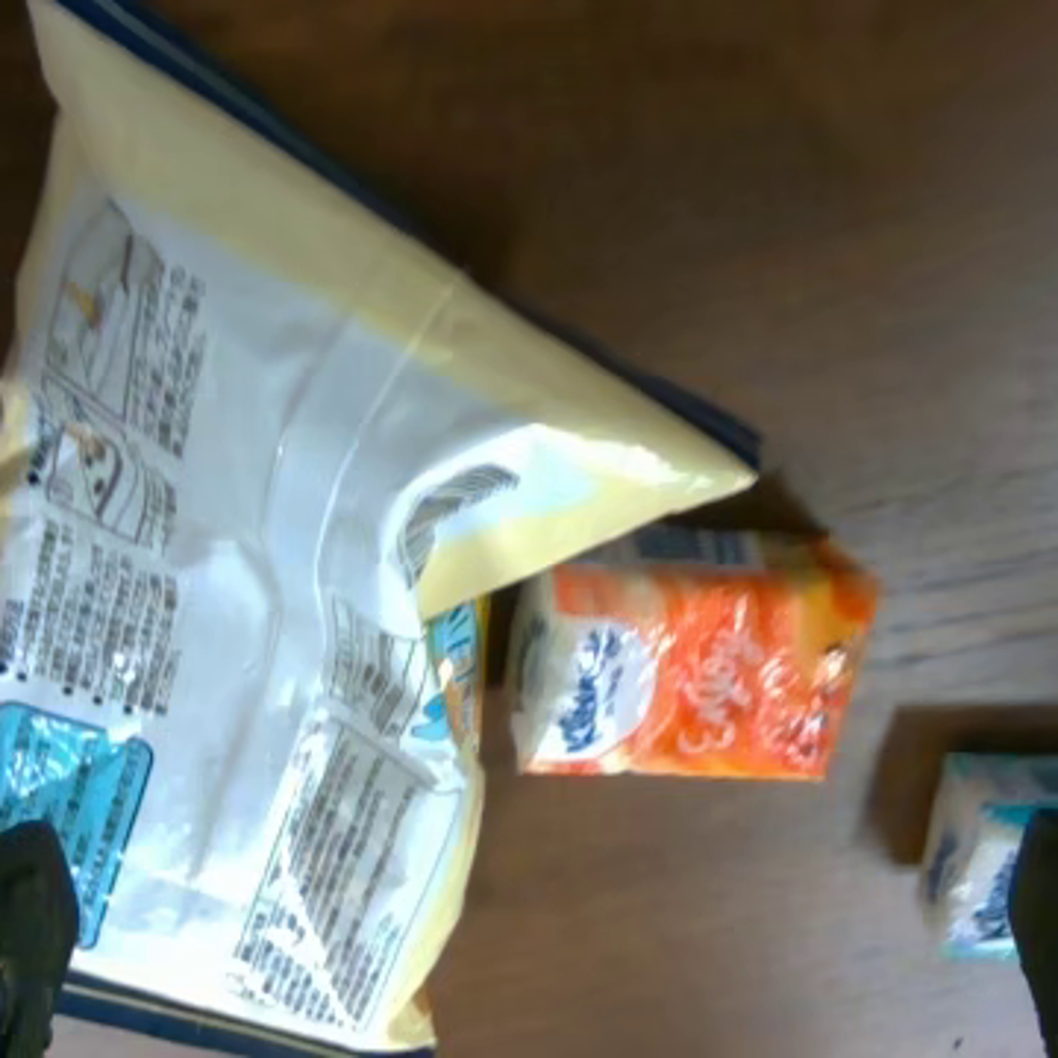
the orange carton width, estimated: 76 mm
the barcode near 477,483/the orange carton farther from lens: The orange carton
